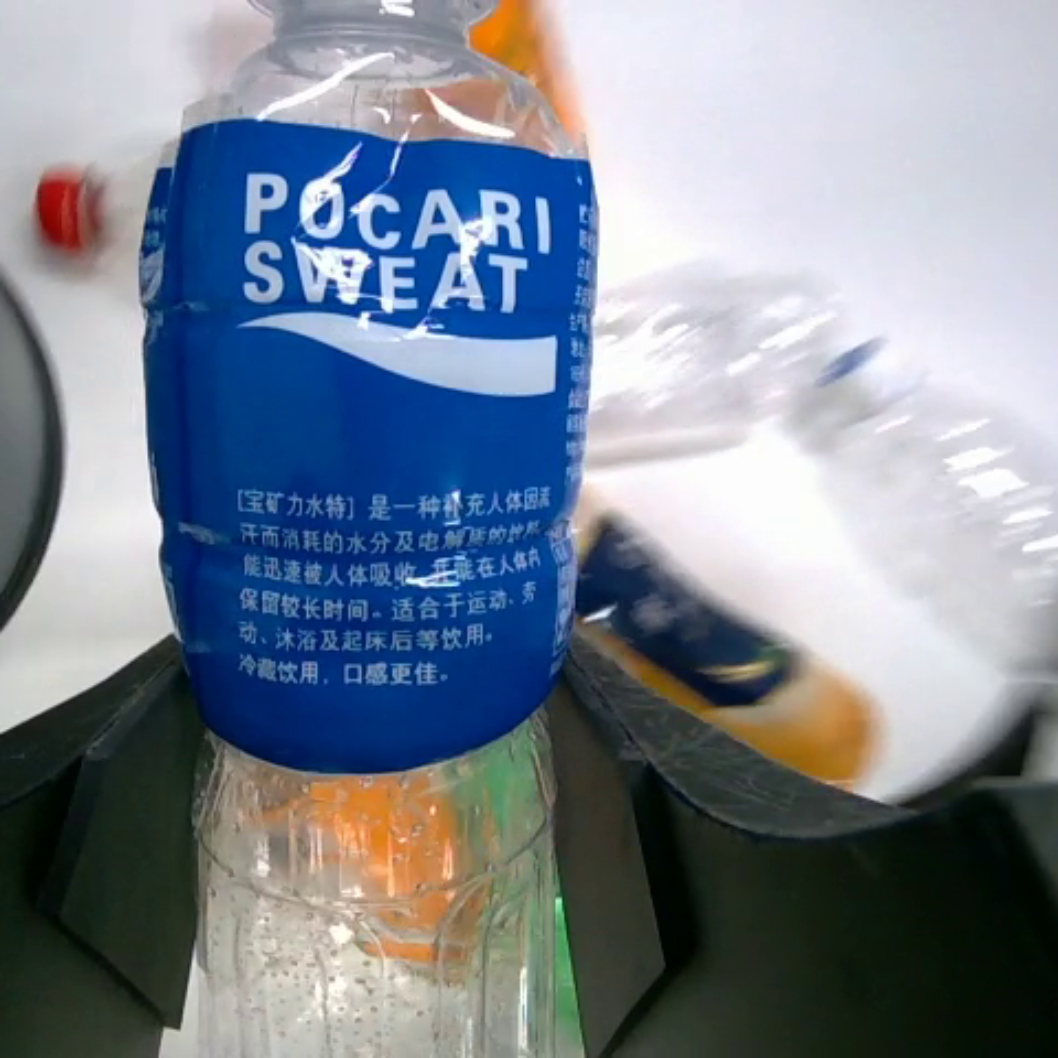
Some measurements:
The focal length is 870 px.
(1) To put the blue-labelled bottle where the red cap at x=62, y=197 is, should it go right or left in the photo?
(A) right (B) left
Solution: (B) left
(2) Which way does the blue-labelled bottle need to move relative to the camera to reach the red cap at x=62, y=197, farther or closer?
(A) closer (B) farther
Solution: (B) farther
(3) Is the red cap at x=62, y=197 narrow enough to fit between fingers with a 5 centimeters opening?
(A) No (B) Yes
Solution: (B) Yes
